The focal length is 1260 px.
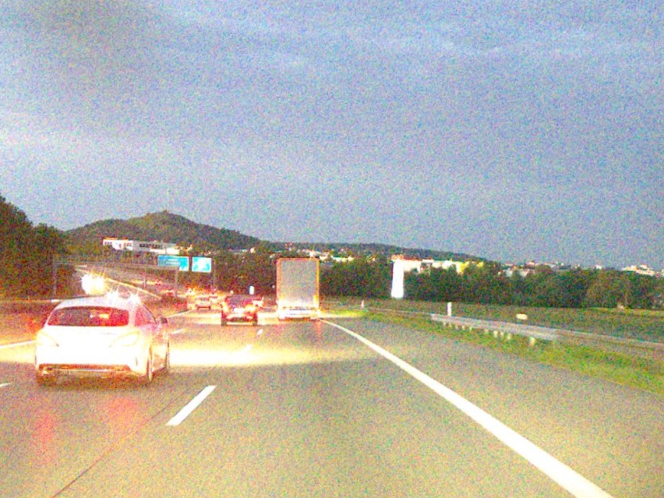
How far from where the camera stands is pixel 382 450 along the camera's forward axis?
12420mm

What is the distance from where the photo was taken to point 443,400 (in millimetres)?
18615

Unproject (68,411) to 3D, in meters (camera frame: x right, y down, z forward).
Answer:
(-3.42, 2.02, 16.35)

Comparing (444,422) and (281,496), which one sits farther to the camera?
(444,422)

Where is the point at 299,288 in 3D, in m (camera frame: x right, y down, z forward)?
(-2.01, 2.35, 77.97)

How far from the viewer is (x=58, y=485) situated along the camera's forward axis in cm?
993

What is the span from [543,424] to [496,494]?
5.60 meters

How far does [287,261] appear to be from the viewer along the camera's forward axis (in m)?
78.0

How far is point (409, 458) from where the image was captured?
11915 mm

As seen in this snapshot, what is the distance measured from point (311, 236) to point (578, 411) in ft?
201

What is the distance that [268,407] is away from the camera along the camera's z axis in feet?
56.5

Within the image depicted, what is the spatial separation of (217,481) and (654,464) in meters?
4.13

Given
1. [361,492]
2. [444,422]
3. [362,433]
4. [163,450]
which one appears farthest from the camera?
[444,422]

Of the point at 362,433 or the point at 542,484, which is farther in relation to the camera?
the point at 362,433

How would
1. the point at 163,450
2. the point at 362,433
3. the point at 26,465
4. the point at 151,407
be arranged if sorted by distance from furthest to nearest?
the point at 151,407 → the point at 362,433 → the point at 163,450 → the point at 26,465

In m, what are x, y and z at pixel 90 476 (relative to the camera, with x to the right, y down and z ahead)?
(-2.03, 1.82, 10.54)

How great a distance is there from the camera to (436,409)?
17055mm

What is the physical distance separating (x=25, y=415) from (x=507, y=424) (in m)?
6.05

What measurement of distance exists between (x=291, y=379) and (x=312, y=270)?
5514 centimetres

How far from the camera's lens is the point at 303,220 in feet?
256

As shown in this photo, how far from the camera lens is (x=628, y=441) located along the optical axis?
13.7 metres

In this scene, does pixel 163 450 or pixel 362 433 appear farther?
pixel 362 433

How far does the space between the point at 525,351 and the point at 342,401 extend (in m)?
16.3
